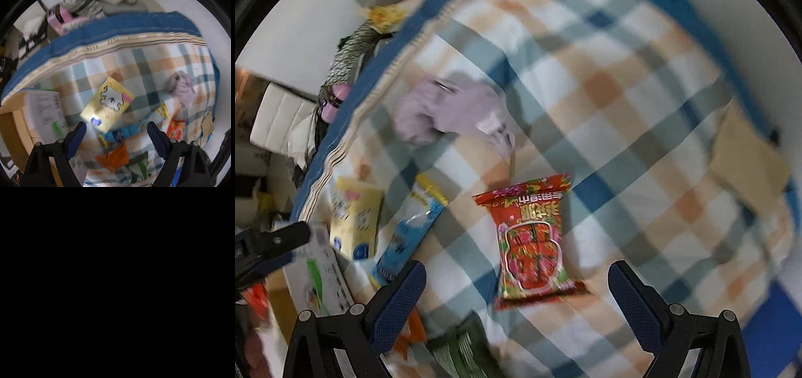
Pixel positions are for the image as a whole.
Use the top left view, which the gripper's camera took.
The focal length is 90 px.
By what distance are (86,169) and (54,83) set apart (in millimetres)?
239

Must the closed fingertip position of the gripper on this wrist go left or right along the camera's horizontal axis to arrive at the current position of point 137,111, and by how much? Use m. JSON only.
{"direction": "right", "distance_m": 0.044}

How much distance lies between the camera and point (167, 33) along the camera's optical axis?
0.510 feet

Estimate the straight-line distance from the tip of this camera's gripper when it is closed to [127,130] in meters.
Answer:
0.063

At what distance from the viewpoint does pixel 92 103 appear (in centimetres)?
13.2

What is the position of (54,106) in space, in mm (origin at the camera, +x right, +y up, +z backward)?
(-123, -16, -145)

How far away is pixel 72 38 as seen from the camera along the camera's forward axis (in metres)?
0.156

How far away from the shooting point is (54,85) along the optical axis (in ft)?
0.521

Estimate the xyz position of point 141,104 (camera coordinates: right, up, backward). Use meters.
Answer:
(0.052, -0.013, -0.176)

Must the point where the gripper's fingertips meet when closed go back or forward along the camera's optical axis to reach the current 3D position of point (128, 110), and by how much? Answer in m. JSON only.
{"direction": "forward", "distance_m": 0.045}

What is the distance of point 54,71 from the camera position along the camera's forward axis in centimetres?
15.6

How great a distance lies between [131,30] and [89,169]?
374mm

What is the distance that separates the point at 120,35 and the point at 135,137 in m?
0.231

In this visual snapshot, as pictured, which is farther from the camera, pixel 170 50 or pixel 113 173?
pixel 113 173

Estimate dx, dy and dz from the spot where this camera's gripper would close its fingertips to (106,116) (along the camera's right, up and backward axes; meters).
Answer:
(-0.015, 0.006, -0.003)

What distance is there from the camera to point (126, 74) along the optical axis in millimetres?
168

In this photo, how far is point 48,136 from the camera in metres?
0.104

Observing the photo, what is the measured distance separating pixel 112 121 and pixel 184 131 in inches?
9.57

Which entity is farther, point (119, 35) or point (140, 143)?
point (140, 143)

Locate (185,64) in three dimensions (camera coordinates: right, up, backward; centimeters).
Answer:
(17.4, 8.5, -16.0)

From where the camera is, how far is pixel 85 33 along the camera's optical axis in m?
0.157

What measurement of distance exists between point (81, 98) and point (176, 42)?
26.8cm

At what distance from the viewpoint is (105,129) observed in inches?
5.33

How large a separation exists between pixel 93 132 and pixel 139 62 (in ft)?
0.581

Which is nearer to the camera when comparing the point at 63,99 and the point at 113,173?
the point at 63,99
